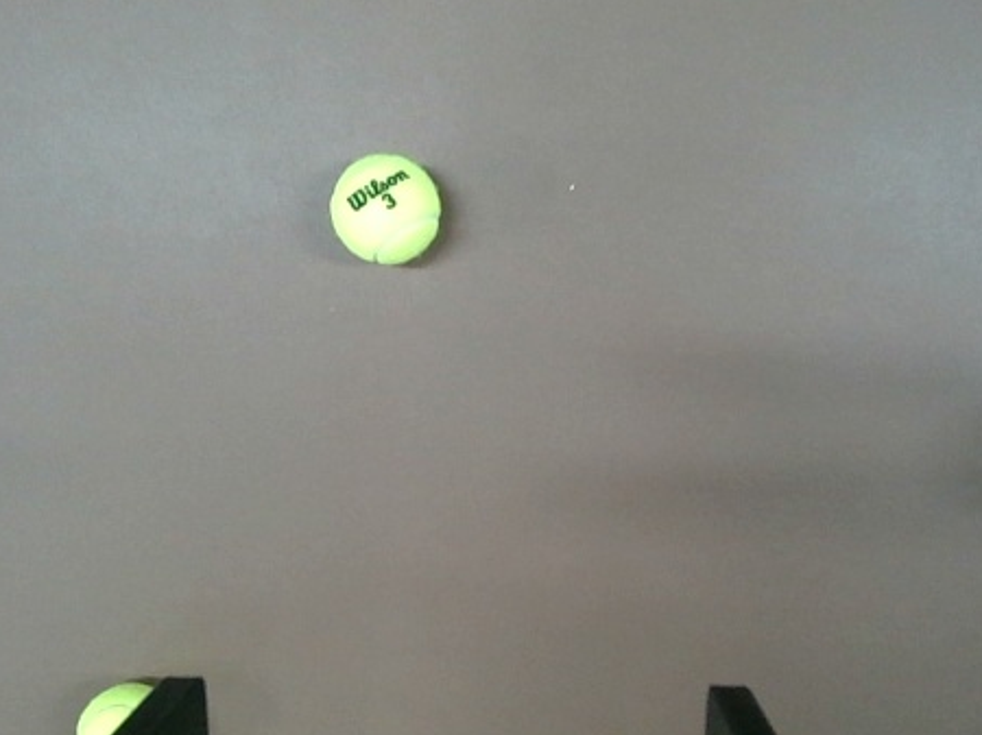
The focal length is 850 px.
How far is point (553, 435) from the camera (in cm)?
60.2
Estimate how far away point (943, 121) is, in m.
0.562
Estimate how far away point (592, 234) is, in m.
0.576
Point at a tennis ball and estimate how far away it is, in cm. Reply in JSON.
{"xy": [385, 206], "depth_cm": 51.2}
